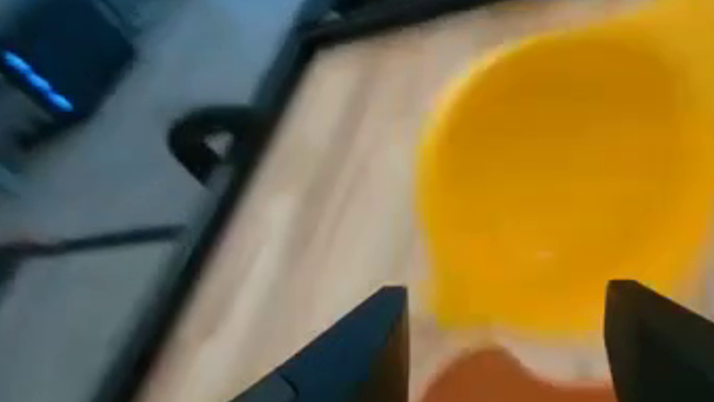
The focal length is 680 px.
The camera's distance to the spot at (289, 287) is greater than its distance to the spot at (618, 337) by 378 mm.
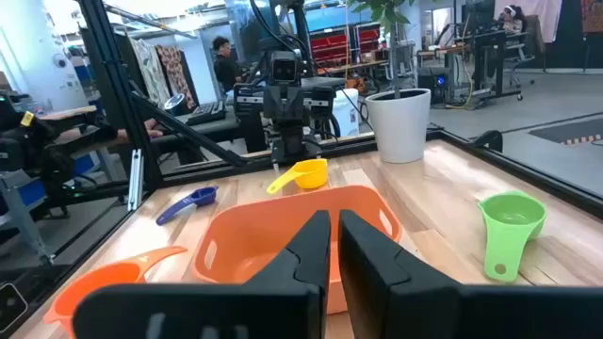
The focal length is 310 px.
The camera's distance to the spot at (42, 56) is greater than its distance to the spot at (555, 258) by 3085 mm.
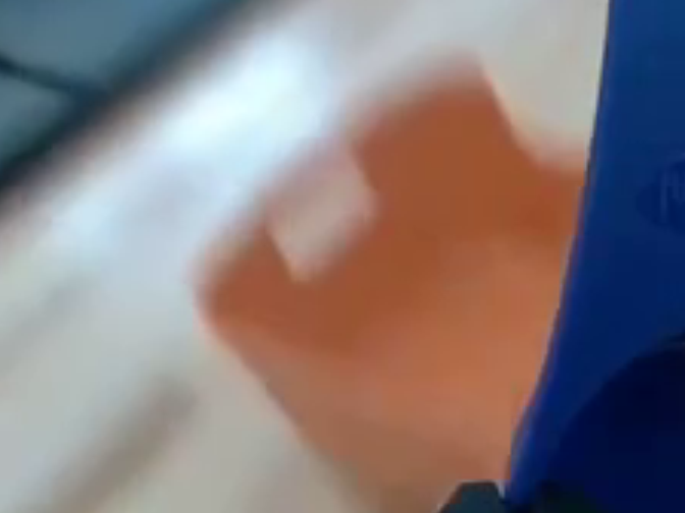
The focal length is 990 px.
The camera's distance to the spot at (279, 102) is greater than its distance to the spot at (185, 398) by 171 mm.
